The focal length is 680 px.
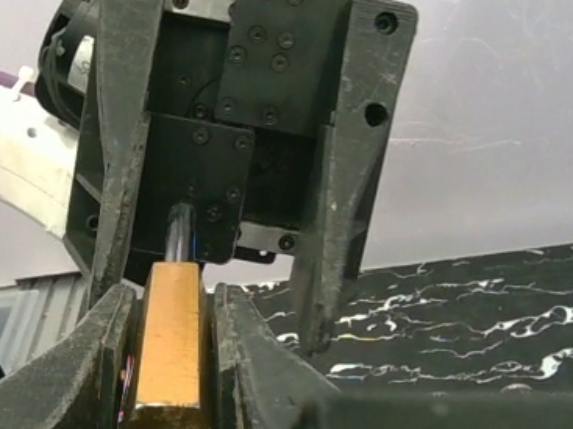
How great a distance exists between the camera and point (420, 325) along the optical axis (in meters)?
0.713

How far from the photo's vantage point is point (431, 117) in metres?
0.758

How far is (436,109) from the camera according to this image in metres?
0.752

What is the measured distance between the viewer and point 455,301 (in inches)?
29.08

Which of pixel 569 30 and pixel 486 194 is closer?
pixel 569 30

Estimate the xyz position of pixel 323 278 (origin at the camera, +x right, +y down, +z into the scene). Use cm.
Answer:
(0.9, 1.7, 17.8)

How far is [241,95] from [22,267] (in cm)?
68.3

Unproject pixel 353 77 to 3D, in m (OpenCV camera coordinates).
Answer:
(0.021, -0.044, 0.219)

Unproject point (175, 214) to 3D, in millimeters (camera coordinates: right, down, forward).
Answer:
(-39, 0, 236)

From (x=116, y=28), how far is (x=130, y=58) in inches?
0.44

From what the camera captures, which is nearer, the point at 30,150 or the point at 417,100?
the point at 30,150

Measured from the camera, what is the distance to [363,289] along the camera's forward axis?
76.9 centimetres

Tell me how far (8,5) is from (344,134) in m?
0.563

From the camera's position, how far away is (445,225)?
2.741 ft

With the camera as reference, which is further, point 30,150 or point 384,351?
point 384,351

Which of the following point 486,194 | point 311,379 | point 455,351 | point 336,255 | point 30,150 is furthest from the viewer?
point 486,194

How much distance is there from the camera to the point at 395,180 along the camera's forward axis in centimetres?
79.7

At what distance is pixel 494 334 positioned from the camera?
692 millimetres

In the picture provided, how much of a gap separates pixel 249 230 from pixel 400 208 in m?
0.585

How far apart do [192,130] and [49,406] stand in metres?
0.166

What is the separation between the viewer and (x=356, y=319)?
73.1 centimetres

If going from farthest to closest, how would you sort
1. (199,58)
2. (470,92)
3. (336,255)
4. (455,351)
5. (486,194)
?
(486,194)
(470,92)
(455,351)
(199,58)
(336,255)

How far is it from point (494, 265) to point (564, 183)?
13.3 centimetres
